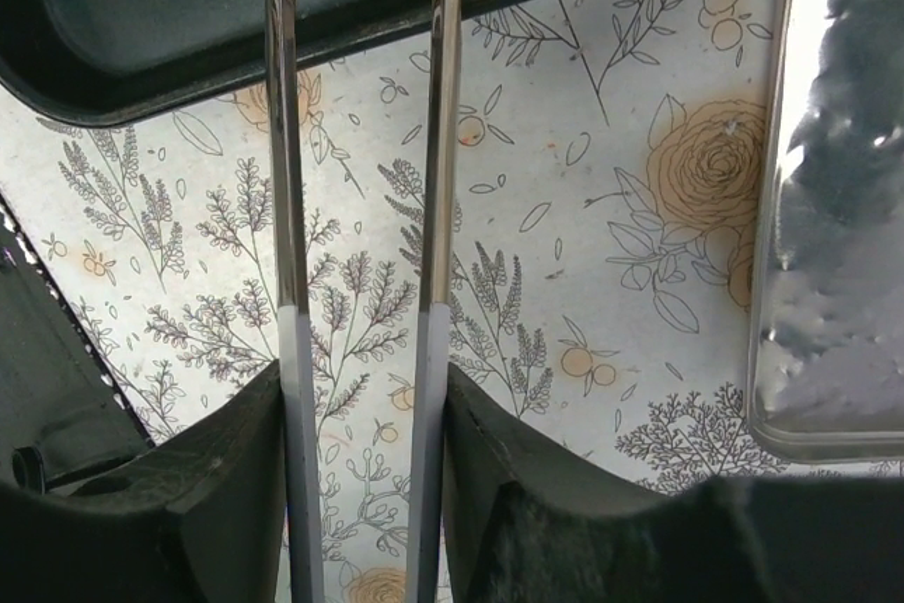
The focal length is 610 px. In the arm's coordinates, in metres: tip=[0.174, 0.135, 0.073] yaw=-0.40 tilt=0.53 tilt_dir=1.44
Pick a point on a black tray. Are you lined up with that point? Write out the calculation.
Black tray: at (115, 38)
Where the gripper would land: (397, 279)
Error right in the image ~ -0.093 m
Error up in the image ~ 0.080 m
Image right, in the arm's axes = (cos(yaw), sin(yaw)) = (cos(-0.40), sin(-0.40)) = (0.921, -0.389)
Image up, in the arm's axes = (-sin(yaw), cos(yaw)) = (0.389, 0.921)
Move = error right * image right + error up * image up = -0.093 * (0.921, -0.389) + 0.080 * (0.389, 0.921) = (-0.055, 0.110) m
Target = tip + move = (0.174, 0.135) + (-0.055, 0.110) = (0.119, 0.245) m
Distance to move = sqrt((-0.055)**2 + 0.110**2) = 0.123 m
Lined up (within 0.02 m)? 0.123 >= 0.02, so no
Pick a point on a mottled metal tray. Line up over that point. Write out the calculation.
Mottled metal tray: at (854, 271)
Where the gripper would land: (397, 279)
Error right in the image ~ 0.144 m
Error up in the image ~ 0.010 m
Image right, in the arm's axes = (cos(yaw), sin(yaw)) = (cos(-0.40), sin(-0.40)) = (0.921, -0.389)
Image up, in the arm's axes = (-sin(yaw), cos(yaw)) = (0.389, 0.921)
Move = error right * image right + error up * image up = 0.144 * (0.921, -0.389) + 0.010 * (0.389, 0.921) = (0.137, -0.047) m
Target = tip + move = (0.174, 0.135) + (0.137, -0.047) = (0.311, 0.088) m
Distance to move = sqrt(0.137**2 + (-0.047)**2) = 0.145 m
Lined up to begin with (within 0.02 m)? 0.145 >= 0.02, so no
